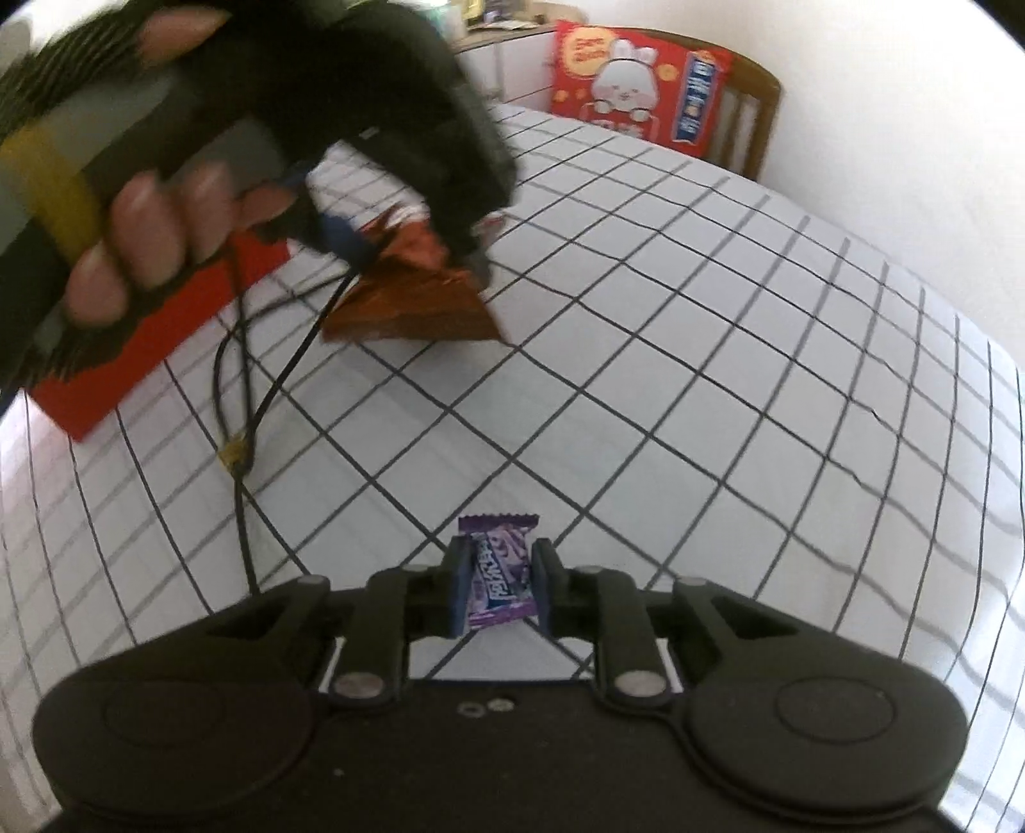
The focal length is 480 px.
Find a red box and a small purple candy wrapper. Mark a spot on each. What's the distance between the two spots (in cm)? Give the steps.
Red box: pixel (97, 389), depth ≈ 21.7 cm
Small purple candy wrapper: pixel (500, 585), depth ≈ 12.7 cm
Gap in the image plane ≈ 26.2 cm
Depth gap = 21.7 - 12.7 = 9.0 cm
Total distance = √(gap in the image plane² + depth gap²) = √(26.2² + 9.0²) = 27.7 cm
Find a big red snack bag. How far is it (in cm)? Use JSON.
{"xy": [656, 91], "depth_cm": 69.1}
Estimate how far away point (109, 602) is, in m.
0.170
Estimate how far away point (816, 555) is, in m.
0.166
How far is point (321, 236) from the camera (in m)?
0.192
